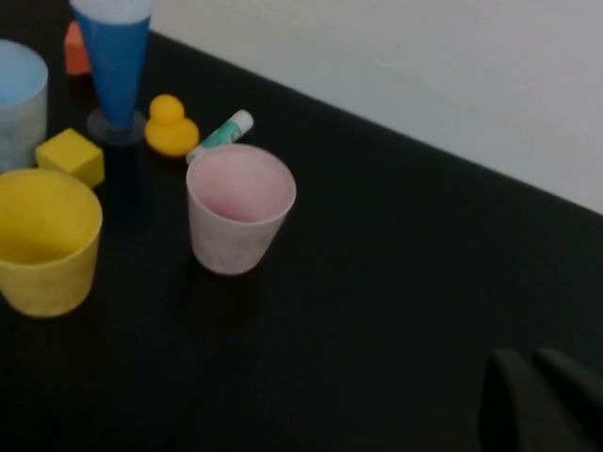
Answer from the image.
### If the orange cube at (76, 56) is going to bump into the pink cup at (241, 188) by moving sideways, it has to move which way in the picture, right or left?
Right

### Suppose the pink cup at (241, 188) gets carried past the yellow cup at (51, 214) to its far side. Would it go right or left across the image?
Left

